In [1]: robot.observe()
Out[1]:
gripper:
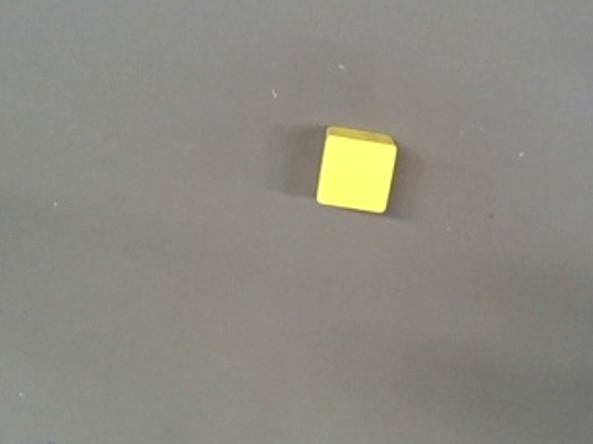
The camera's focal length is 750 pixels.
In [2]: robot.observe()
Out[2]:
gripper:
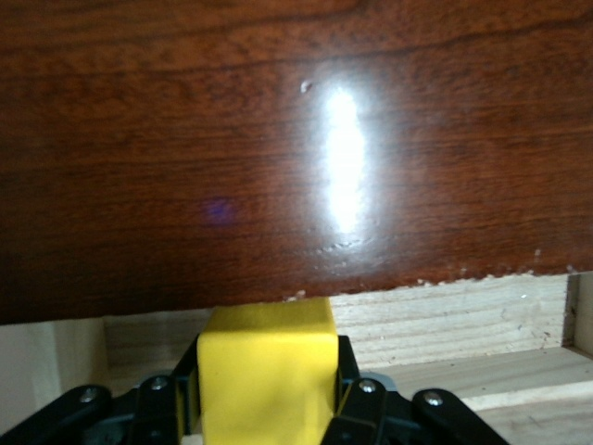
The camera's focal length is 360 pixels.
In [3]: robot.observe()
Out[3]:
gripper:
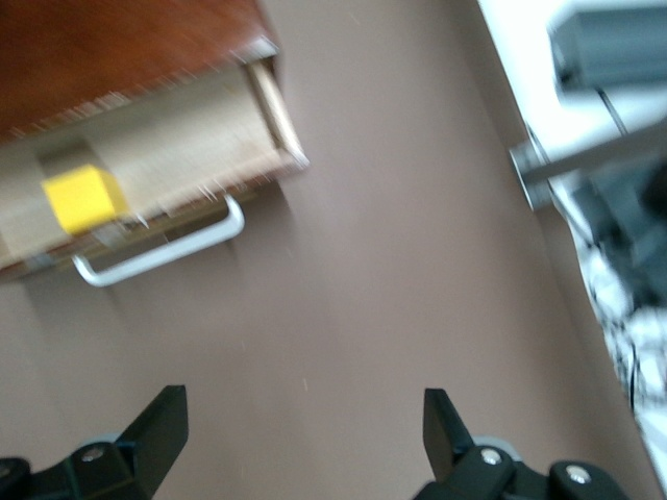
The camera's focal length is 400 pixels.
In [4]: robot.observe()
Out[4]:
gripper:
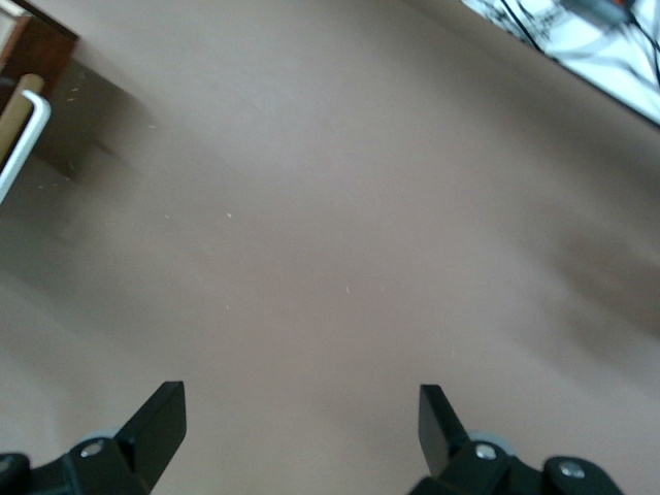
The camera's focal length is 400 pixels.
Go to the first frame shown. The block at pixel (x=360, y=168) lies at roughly 53 centimeters from the camera.
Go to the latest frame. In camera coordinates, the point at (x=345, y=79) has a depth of 61 centimeters.
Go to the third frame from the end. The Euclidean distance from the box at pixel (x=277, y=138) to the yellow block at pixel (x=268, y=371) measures 8 centimeters.
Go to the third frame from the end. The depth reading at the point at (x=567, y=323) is 24 centimeters.
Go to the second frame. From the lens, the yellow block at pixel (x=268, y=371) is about 13 centimeters away.
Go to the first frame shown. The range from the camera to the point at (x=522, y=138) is 56 centimeters.
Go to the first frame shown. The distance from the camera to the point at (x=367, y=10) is 54 centimeters.
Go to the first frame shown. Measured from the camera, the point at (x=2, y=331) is 64 centimeters away.
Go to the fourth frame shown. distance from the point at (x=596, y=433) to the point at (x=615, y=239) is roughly 30 centimeters
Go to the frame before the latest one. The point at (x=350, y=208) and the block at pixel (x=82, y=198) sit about 33 centimeters from each other.
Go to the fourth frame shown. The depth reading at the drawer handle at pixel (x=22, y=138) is 49 centimeters.
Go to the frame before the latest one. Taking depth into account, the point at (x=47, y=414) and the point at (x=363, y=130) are 58 centimeters apart.
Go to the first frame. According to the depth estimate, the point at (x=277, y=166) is 58 centimeters from the camera.
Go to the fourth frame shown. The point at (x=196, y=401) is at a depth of 66 centimeters.
